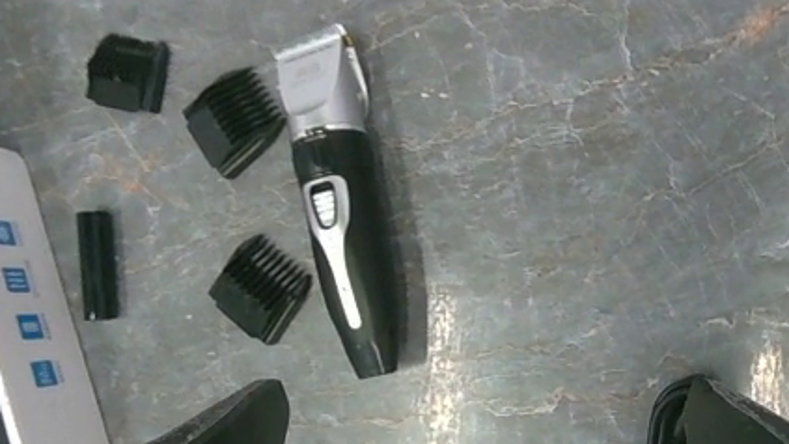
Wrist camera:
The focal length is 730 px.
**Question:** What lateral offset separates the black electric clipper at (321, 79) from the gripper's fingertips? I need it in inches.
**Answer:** 3.3 inches to the left

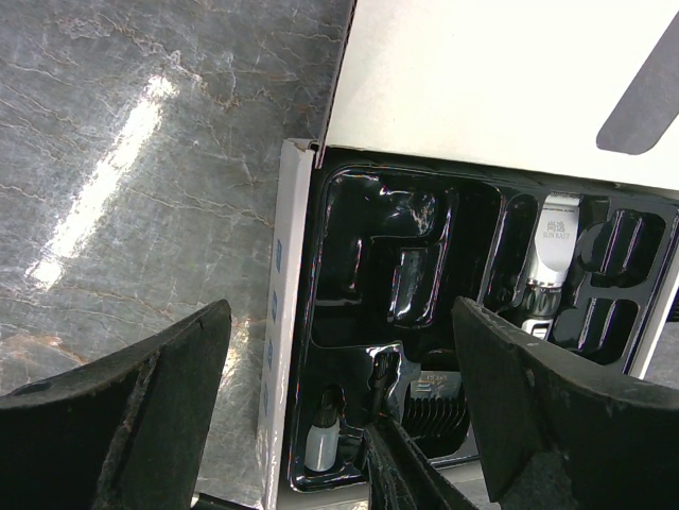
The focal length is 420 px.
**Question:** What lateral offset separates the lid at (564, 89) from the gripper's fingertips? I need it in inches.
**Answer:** 4.0 inches to the right

